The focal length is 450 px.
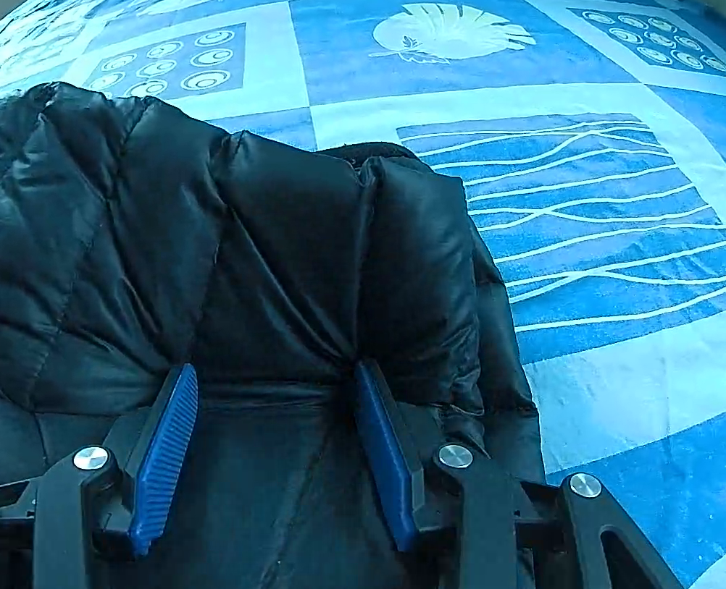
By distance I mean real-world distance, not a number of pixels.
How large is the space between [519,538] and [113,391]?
10.4cm

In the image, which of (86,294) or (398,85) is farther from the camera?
(398,85)

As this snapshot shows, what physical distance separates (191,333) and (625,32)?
45.6cm

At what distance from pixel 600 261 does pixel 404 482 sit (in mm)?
140

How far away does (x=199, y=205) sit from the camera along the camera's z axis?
0.362 feet

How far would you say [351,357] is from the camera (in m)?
0.118

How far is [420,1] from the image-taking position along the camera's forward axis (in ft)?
1.215

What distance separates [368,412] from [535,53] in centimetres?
31.2

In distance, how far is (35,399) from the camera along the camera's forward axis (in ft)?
0.331

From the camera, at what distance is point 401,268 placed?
113mm

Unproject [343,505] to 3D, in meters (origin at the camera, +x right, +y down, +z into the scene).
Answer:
(-0.003, 0.050, 0.098)

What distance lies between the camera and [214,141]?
0.380 feet

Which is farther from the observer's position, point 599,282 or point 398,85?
point 398,85

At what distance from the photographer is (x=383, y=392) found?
10.0 centimetres

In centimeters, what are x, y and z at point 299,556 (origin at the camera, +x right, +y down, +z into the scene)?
(-1.2, 6.0, 9.0)

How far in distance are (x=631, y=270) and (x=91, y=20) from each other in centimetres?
70.8

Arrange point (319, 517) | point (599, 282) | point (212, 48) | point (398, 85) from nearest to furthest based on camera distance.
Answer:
point (319, 517) → point (599, 282) → point (398, 85) → point (212, 48)

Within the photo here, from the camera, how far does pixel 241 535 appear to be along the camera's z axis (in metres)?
0.092

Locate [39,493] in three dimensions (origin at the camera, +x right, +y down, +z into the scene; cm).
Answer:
(-5.1, 3.5, 5.5)

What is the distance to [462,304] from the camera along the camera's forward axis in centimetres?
11.6

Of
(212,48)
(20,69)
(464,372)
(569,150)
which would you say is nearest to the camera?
(464,372)

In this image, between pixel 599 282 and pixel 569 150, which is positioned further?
pixel 569 150

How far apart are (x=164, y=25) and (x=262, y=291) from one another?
444 mm
